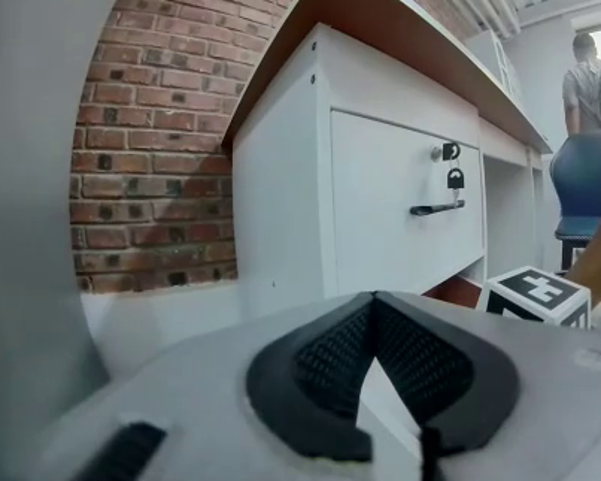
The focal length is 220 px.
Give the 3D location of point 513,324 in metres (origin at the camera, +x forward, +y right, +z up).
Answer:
(0.060, 0.073, -0.036)

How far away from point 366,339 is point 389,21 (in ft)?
0.769

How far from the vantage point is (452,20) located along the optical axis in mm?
1041

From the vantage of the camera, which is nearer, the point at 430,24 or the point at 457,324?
the point at 457,324

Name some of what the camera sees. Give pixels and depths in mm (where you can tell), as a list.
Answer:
- handle (437,208): 205 mm
- person (580,94)

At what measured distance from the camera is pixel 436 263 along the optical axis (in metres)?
0.244

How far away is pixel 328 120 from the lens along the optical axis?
0.522ft

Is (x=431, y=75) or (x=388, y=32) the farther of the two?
(x=431, y=75)

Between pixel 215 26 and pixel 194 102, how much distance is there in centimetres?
27.0

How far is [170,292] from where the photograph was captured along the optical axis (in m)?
0.599

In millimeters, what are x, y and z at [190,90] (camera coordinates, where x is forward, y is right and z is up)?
(544, -335, 393)

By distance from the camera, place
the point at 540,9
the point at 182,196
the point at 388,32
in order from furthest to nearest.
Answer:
the point at 540,9, the point at 182,196, the point at 388,32

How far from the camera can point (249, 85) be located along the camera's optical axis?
0.871ft

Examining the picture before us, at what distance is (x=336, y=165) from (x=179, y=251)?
57.5 cm

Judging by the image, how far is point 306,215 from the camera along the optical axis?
18.9 cm

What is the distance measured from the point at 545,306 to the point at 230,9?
98.6 centimetres

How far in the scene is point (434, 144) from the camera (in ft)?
0.721

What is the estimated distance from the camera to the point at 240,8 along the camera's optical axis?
0.524m
